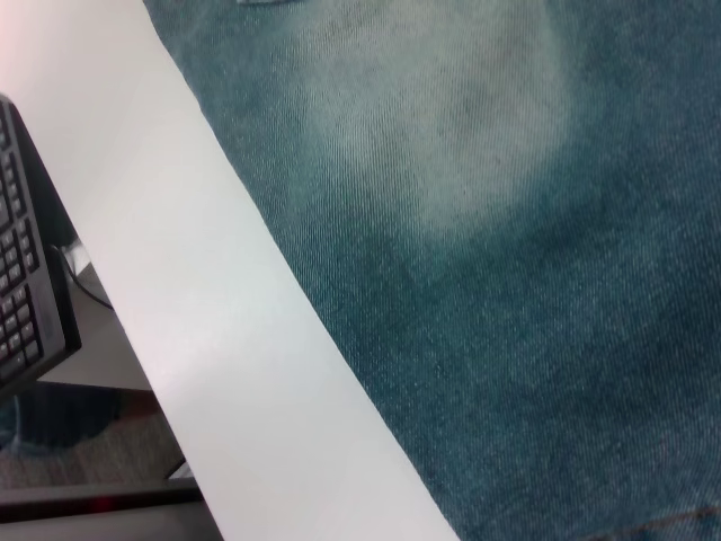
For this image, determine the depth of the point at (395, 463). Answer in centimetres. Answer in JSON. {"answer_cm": 22.2}
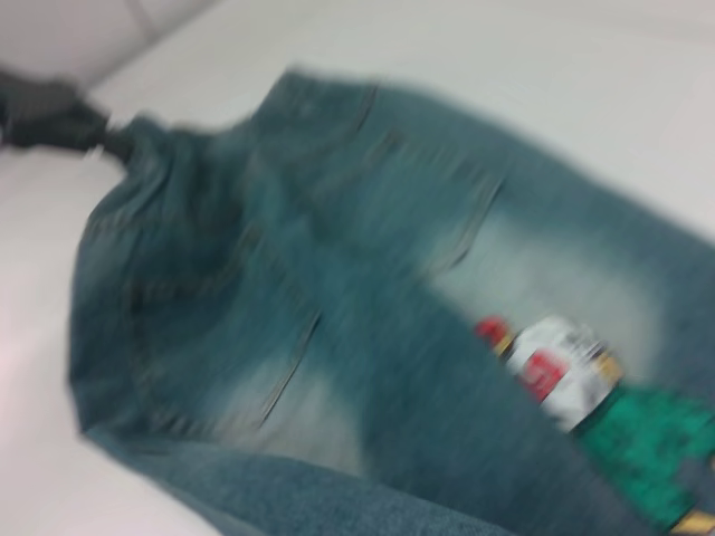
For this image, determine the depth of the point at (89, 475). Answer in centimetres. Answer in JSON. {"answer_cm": 39.7}
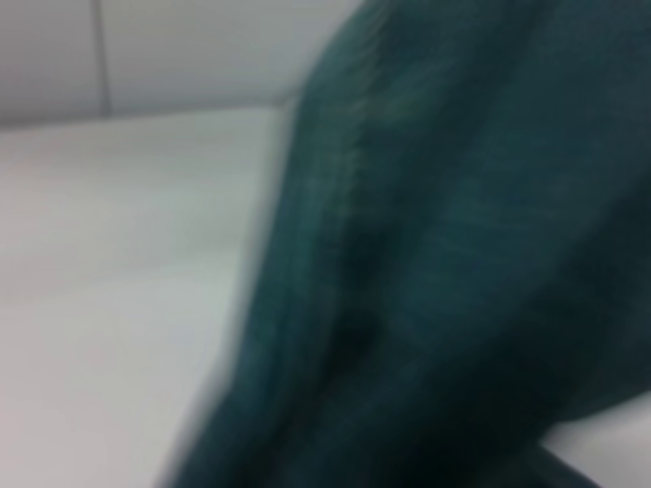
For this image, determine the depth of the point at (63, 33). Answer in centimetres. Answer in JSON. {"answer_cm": 63.0}
